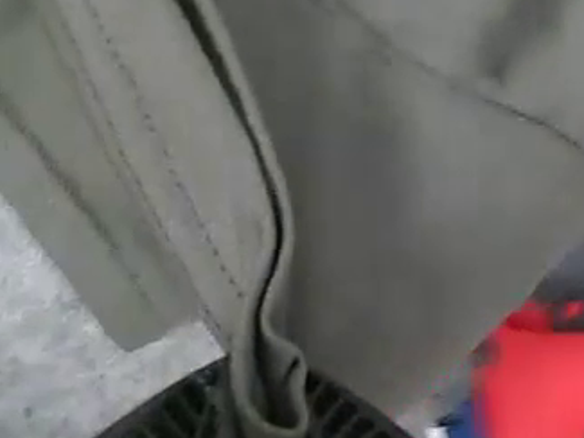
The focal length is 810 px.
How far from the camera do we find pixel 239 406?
12.4 cm

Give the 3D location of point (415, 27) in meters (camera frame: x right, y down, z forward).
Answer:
(0.030, -0.047, 0.198)

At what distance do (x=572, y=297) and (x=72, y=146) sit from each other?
0.148 meters

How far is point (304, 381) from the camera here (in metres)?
0.130

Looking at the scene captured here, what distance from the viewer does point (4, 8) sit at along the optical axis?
0.629ft

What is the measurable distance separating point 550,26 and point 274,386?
119 mm

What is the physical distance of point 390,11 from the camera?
0.648 feet

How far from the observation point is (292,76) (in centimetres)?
20.3

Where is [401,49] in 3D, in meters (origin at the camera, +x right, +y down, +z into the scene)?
(0.027, -0.042, 0.200)

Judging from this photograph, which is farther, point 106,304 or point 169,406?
point 106,304

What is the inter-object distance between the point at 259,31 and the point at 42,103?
0.059 meters

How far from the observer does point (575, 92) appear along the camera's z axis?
19.9 centimetres

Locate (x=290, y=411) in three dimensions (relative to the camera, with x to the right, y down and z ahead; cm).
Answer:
(0.0, 3.0, 12.5)

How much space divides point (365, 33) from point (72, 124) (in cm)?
7.9

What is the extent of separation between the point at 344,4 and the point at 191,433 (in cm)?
11.8

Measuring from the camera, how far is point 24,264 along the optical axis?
0.227 meters

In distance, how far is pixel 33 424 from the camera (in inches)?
9.46

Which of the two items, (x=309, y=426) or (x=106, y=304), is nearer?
(x=309, y=426)

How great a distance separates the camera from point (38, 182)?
218 mm

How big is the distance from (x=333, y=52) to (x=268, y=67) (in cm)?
1.6
